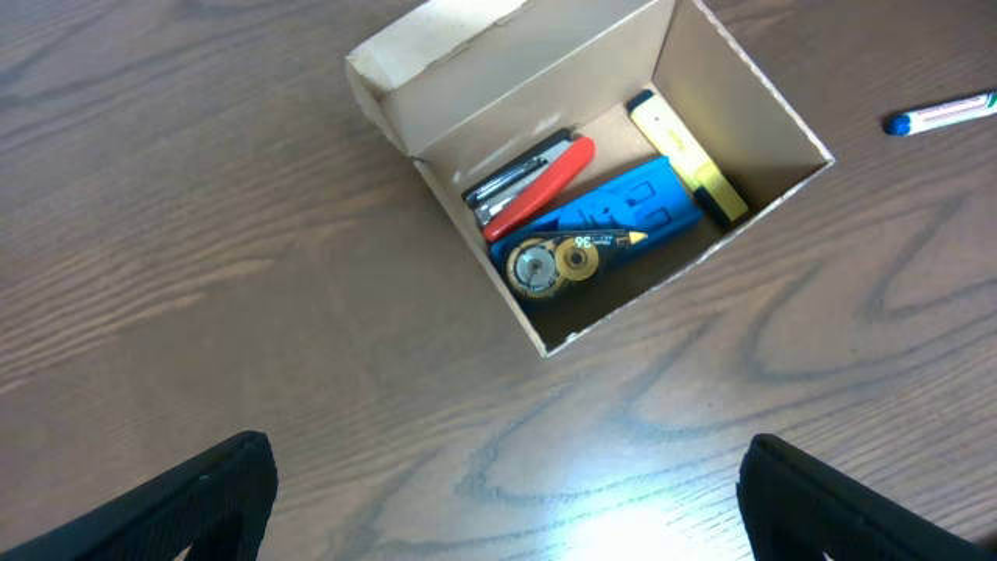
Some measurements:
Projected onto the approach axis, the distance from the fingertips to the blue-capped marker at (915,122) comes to 0.295 m.
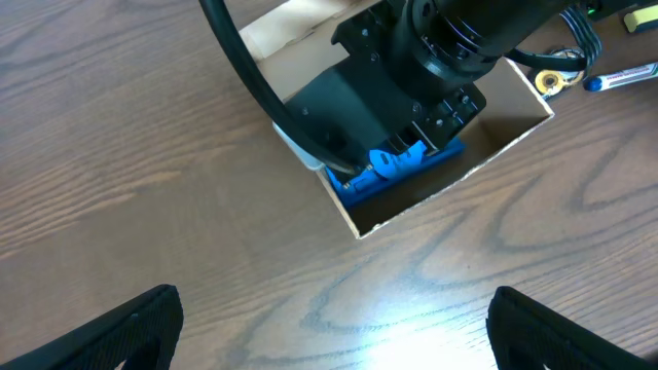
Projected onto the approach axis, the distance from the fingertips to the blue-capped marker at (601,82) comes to 0.294 m.
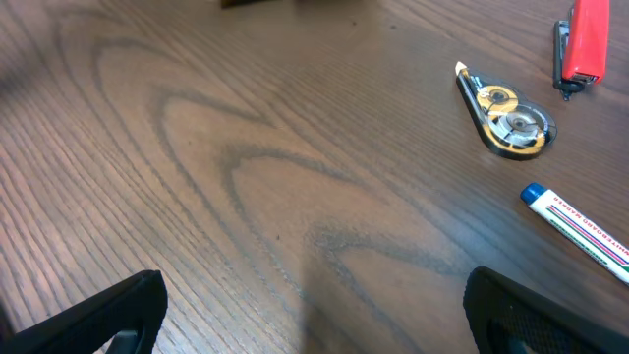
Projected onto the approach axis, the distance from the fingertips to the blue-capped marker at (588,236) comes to 0.079 m.
